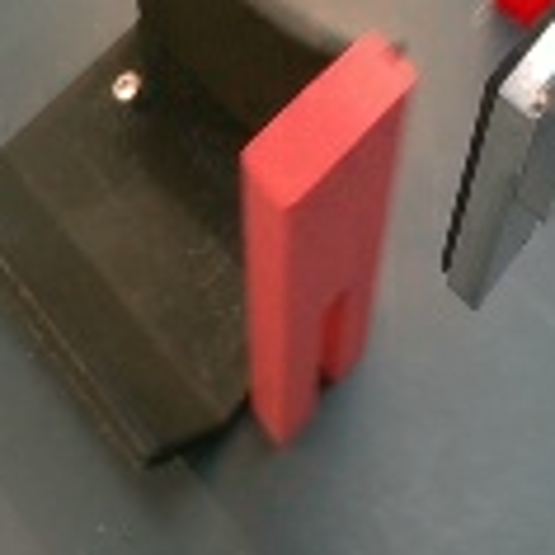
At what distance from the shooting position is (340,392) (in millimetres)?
243

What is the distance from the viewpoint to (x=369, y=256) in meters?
0.204

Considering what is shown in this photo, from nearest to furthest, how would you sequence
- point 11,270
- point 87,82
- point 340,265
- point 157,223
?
point 340,265
point 11,270
point 157,223
point 87,82

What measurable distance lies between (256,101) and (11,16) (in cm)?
12.1

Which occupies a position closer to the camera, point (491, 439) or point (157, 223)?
point (491, 439)

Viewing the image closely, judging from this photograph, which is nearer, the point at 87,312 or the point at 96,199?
the point at 87,312

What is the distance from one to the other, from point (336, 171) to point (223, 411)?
0.095 meters

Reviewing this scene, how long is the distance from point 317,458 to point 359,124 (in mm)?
102

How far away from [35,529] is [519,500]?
148 mm

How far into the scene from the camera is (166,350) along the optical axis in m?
0.241

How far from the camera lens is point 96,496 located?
0.230m

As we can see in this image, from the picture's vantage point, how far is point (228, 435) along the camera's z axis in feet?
0.780

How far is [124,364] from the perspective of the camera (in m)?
0.220

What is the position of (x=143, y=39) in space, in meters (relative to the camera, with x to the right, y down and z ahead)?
(-0.054, -0.073, 0.293)

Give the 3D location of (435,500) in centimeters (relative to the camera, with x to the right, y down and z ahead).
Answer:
(4.8, 5.1, 23.0)

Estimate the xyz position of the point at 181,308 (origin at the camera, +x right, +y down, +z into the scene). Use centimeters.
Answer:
(-3.2, 0.7, 24.7)

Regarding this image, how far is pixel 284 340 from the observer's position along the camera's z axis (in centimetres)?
18.8

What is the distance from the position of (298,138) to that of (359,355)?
0.329 ft

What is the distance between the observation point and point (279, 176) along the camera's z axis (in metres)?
0.153

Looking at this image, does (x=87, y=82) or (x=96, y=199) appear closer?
(x=96, y=199)

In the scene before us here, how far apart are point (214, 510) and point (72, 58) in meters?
0.154

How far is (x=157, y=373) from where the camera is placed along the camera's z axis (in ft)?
0.747

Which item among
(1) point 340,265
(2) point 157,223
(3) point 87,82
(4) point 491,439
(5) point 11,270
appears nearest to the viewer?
(1) point 340,265
